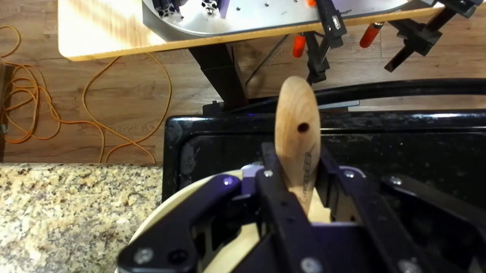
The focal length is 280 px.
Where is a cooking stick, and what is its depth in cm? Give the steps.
Position in the image: (297, 108)
Endpoints: (275, 147), (320, 147)
Span in pixels = 320 - 275 = 45 px
Actual span ≈ 2.3 cm
Distance = focal length · actual span / span in pixels = 280 · 2.3 / 45 = 14.3 cm
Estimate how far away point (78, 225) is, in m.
0.411
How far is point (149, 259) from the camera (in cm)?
8.0
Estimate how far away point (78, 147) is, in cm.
133.4
